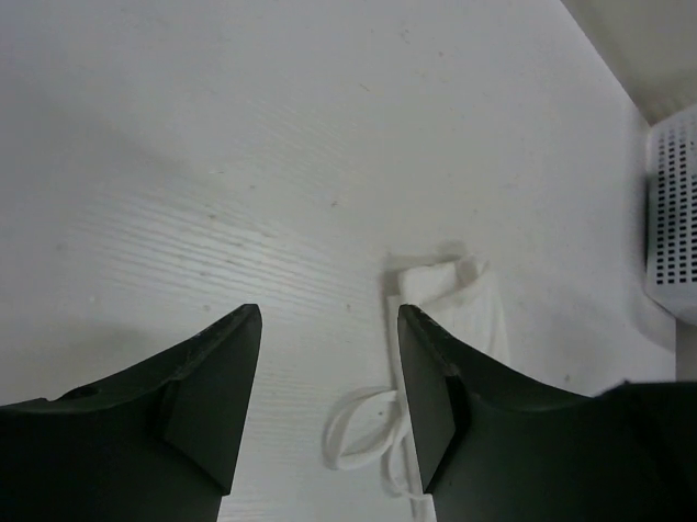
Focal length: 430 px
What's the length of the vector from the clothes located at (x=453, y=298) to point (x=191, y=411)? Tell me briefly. About 26 cm, straight-line.
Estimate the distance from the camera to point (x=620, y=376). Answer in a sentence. It's 53 cm away.
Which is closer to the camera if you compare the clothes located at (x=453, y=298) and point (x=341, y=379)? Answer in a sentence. That's point (x=341, y=379).
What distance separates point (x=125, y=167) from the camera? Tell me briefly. 19 cm from the camera.
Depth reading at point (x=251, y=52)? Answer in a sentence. The depth is 24 cm.
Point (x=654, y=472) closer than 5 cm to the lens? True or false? true
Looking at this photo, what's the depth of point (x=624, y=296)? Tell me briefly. Approximately 56 cm.
